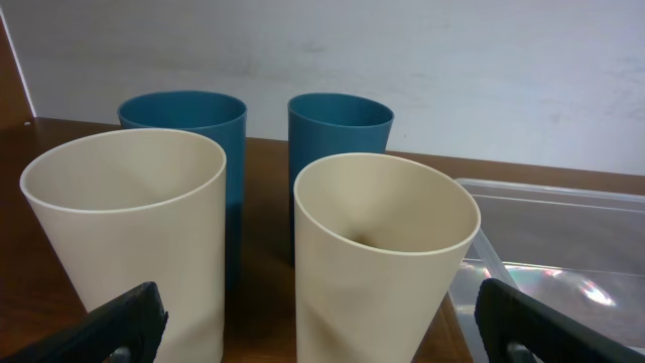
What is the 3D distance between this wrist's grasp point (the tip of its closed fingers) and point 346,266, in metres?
0.047

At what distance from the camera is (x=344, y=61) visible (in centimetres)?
57.3

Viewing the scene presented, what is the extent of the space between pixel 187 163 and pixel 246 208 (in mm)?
224

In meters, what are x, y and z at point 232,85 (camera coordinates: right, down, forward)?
(-0.169, -0.179, 0.601)

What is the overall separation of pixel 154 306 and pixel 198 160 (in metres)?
0.124

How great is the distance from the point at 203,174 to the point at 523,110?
0.612 m

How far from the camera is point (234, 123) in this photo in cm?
23.1

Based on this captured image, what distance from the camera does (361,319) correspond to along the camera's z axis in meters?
0.153

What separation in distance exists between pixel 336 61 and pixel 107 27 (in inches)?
15.88

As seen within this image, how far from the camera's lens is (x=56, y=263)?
0.318m

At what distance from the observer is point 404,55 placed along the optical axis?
56.6 centimetres

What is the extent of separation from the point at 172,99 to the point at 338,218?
0.180 meters

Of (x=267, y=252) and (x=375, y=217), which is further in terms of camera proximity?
(x=267, y=252)

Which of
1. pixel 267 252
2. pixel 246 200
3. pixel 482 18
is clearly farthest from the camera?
pixel 482 18

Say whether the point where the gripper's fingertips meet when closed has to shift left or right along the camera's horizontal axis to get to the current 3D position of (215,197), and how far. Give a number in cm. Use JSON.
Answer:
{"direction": "left", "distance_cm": 5.4}

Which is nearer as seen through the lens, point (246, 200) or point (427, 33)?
point (246, 200)

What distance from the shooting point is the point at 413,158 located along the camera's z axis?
628 millimetres

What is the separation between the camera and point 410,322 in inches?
6.16

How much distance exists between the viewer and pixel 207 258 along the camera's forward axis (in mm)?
174

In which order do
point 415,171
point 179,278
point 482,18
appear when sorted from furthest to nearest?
point 482,18, point 415,171, point 179,278

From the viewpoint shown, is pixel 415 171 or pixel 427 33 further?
pixel 427 33

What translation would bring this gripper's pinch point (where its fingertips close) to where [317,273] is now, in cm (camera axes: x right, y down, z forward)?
(-0.2, 0.9, 5.6)

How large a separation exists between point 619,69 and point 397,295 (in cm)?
68.1

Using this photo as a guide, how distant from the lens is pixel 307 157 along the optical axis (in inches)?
10.74

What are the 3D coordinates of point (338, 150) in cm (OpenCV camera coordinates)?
(1.1, -2.5, 25.9)

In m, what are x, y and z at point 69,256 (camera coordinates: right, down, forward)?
(-0.118, 0.034, 0.149)

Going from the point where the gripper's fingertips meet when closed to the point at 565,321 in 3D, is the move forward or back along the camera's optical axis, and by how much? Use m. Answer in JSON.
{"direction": "back", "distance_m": 0.028}
